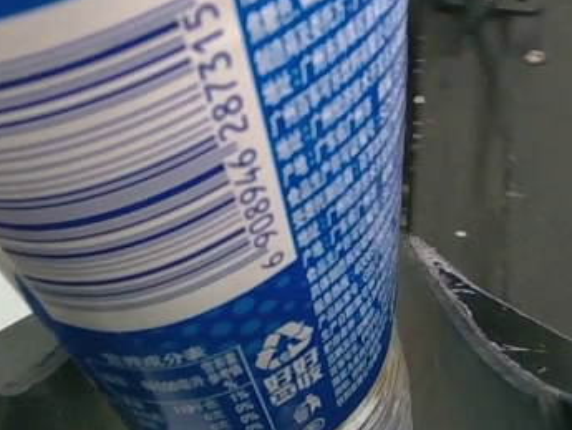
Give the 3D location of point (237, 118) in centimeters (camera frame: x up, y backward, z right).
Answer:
(0.9, -5.9, -0.4)

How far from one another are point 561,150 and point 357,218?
378 mm

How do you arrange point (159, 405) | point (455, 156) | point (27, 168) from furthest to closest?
point (455, 156), point (159, 405), point (27, 168)

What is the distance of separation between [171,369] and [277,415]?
18 mm

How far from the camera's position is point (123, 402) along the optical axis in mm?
90

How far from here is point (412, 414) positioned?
0.132 meters

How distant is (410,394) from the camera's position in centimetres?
13.0

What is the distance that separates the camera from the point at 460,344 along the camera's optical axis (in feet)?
0.307

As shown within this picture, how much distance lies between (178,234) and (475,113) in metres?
0.382

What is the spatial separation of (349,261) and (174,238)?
0.023 meters

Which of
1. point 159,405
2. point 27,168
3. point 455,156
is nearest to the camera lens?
point 27,168

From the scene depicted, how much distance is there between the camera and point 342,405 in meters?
0.096

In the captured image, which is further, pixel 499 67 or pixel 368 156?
pixel 499 67

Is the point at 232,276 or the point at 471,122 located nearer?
the point at 232,276

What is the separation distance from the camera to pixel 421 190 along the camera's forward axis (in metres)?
0.409

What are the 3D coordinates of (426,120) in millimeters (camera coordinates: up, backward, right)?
(62, -417, 91)

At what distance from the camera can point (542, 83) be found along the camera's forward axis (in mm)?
419

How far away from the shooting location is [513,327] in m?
0.093

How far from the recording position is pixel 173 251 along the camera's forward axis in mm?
67

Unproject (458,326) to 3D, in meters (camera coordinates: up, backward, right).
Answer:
(-0.016, -0.095, 0.025)

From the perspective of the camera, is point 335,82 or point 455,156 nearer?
point 335,82

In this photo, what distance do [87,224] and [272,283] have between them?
2.2 cm

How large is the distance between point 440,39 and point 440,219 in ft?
0.402
